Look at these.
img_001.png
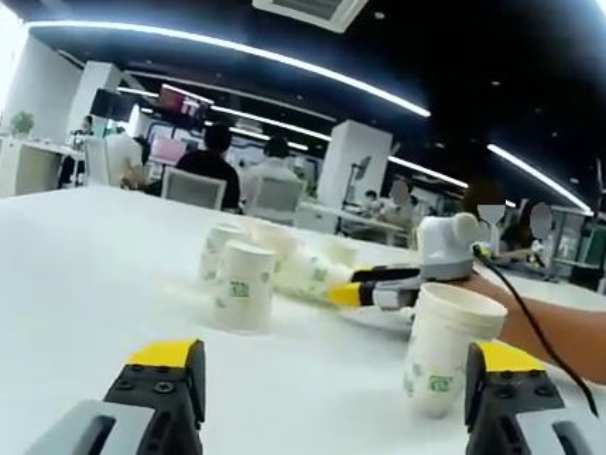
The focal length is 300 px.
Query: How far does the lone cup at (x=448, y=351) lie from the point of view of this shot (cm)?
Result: 17.8
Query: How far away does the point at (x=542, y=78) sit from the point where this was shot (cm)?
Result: 201.3
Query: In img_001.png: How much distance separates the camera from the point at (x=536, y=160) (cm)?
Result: 394.0
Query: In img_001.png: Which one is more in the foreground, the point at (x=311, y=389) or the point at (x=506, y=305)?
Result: point at (x=311, y=389)
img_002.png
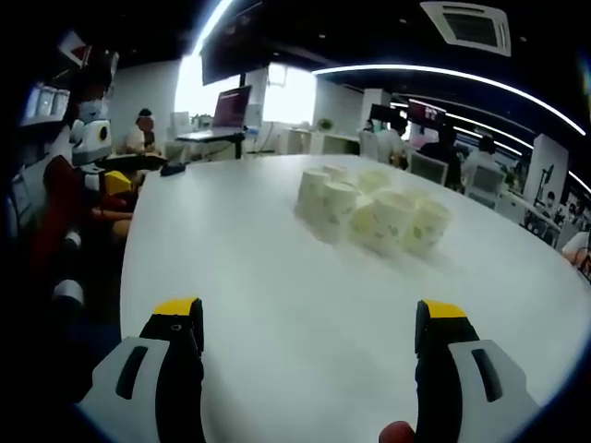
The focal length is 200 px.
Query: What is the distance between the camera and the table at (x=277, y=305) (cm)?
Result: 18.4
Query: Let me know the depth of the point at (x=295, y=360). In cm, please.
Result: 13.0
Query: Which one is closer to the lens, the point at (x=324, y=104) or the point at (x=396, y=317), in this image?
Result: point at (x=396, y=317)
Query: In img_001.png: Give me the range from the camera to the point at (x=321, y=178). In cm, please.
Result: 531.8
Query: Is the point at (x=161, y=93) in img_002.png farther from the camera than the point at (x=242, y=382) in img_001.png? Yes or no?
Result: yes
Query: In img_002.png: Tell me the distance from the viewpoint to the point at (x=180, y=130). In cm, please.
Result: 177.8
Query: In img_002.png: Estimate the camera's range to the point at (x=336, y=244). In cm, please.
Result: 29.7
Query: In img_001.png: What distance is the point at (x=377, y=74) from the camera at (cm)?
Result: 336.9
